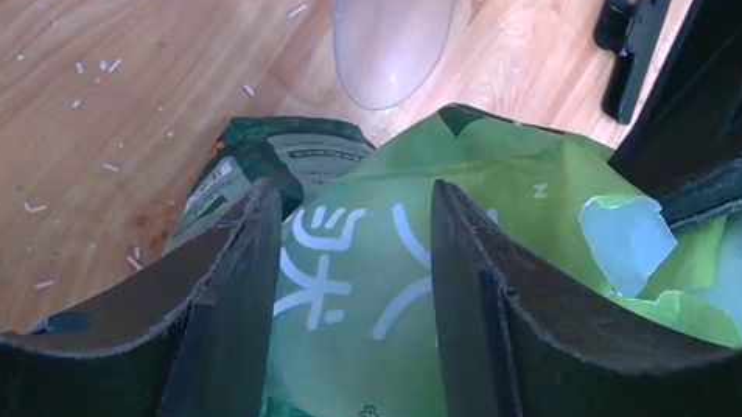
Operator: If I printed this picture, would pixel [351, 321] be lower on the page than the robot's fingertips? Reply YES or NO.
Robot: YES
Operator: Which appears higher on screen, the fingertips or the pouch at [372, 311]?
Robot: the fingertips
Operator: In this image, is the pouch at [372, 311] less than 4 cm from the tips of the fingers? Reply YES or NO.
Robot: YES
